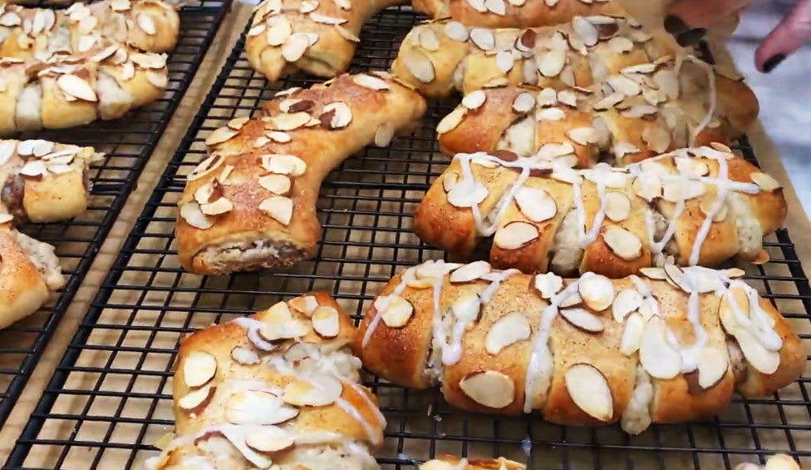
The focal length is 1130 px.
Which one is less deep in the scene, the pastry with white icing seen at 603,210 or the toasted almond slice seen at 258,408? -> The toasted almond slice
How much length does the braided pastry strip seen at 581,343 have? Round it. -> Around 5 inches
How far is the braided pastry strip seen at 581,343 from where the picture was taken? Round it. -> Around 13 inches
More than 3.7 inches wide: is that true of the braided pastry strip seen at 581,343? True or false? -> False
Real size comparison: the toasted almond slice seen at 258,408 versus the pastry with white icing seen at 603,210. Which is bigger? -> The pastry with white icing
